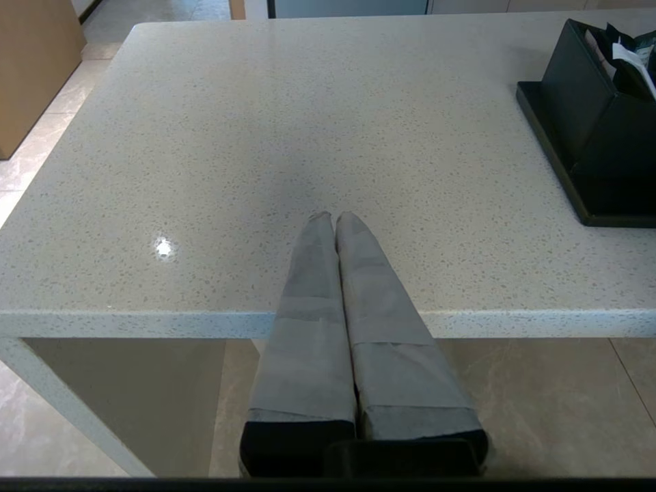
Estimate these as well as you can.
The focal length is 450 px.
Prompt: In this picture, how far from the camera is the surface at column 455, row 320?
1: 36.5 centimeters 2: 16.9 centimeters
Response: 1

Prompt: How far does the surface at column 455, row 320 sit from the surface at column 493, row 50?
1: 48.2 centimeters 2: 122.7 centimeters 3: 76.9 centimeters 4: 30.2 centimeters
Response: 1

Prompt: please estimate depth for the surface at column 538, row 314
1: 20.8 centimeters 2: 36.4 centimeters
Response: 2

Prompt: Camera distance of the surface at column 96, row 383?
1: 49.8 centimeters 2: 81.6 centimeters
Response: 1

Prompt: Less than 100 centimeters from the camera: is that where the surface at column 493, row 50 is?
1: No 2: Yes
Response: 2

Prompt: please estimate depth for the surface at column 16, row 419
1: 51.9 centimeters 2: 100.3 centimeters
Response: 2

Prompt: For this image, determine the depth of the surface at column 507, row 377.
1: 112.7 centimeters 2: 406.8 centimeters 3: 214.1 centimeters 4: 772.9 centimeters
Response: 1

Prompt: how far the surface at column 96, row 383 from the surface at column 16, row 419
1: 315.2 centimeters 2: 194.8 centimeters 3: 74.5 centimeters 4: 120.5 centimeters
Response: 3

